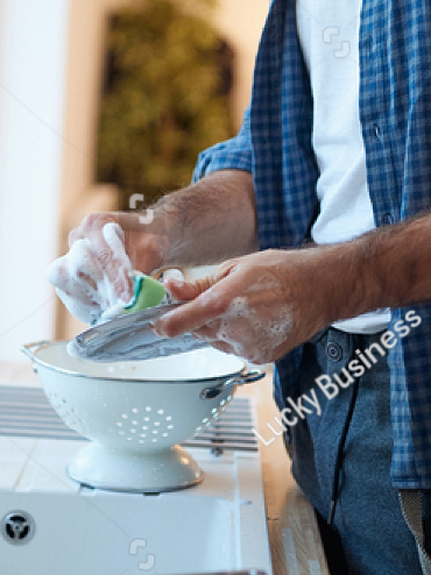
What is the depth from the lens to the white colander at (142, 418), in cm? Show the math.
Edge pixels: (32, 364), (261, 373)
Physical size parallel to the image plane ≈ 22.2 cm
Size in the image = √((261 − 32)² + (373 − 364)²) = 229 px
Focal length ≈ 1330 px
Distance from the camera = focal length × physical size ÷ size in the image = 1330 × 22.2 ÷ 229 = 128.9 cm
